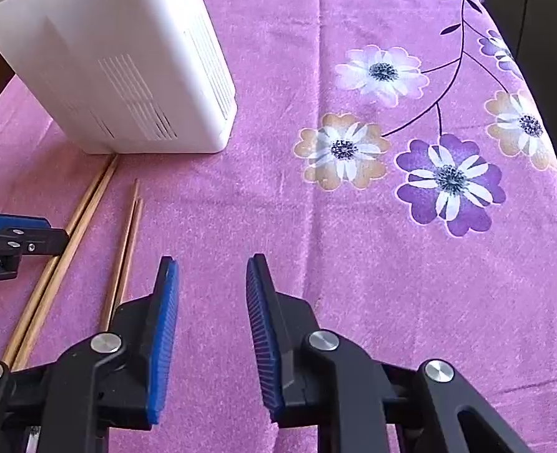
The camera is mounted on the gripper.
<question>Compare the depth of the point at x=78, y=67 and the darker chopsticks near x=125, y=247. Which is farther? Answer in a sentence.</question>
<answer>Of the point at x=78, y=67 and the darker chopsticks near x=125, y=247, the more distant from the viewpoint is the darker chopsticks near x=125, y=247.</answer>
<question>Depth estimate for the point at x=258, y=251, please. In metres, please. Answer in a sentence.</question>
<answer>From the lens, the point at x=258, y=251 is about 0.222 m away.</answer>
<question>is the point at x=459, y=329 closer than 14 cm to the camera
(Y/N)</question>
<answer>N</answer>
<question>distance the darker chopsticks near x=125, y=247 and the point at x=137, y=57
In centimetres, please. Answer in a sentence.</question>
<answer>A string stretched from the darker chopsticks near x=125, y=247 to the point at x=137, y=57 would measure 12.1 cm.</answer>
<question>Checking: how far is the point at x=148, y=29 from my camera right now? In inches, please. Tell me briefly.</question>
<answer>The point at x=148, y=29 sits 6.6 in from the camera.</answer>
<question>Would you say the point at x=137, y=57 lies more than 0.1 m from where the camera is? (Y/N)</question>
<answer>Y</answer>
